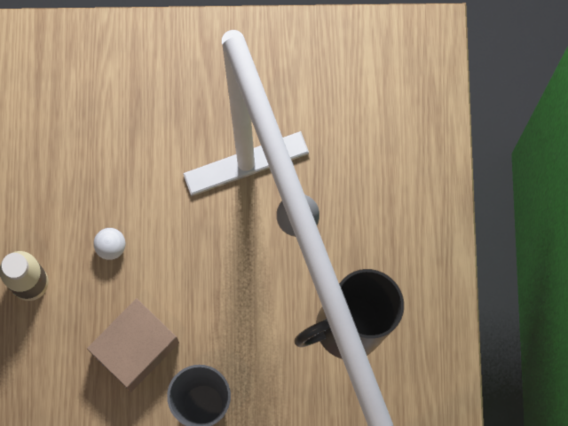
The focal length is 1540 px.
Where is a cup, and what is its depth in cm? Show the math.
Position in the image: (199, 396)
Edge pixels: (167, 395), (230, 395)
Apparent span = 230 - 167 = 63 px
Actual span ≈ 7.5 cm
Depth = focal length × actual span / apparent span = 1540 × 7.5 / 63 = 183.3 cm
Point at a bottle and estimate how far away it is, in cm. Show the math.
Position in the image: (24, 276)
Edge pixels: (10, 289), (37, 262)
Apparent span = √((37 - 10)² + (289 - 262)²) = 38 px
Actual span ≈ 4.7 cm
Depth = focal length × actual span / apparent span = 1540 × 4.7 / 38 = 190.5 cm
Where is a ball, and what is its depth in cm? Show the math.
Position in the image: (109, 243)
Edge pixels: (98, 232), (120, 254)
Apparent span = √((120 - 98)² + (254 - 232)²) = 31 px
Actual span ≈ 3.7 cm
Depth = focal length × actual span / apparent span = 1540 × 3.7 / 31 = 183.8 cm
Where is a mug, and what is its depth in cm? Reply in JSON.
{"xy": [366, 310], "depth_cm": 157.5}
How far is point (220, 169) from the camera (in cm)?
195.8
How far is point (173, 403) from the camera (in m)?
1.828
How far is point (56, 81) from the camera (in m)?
1.999
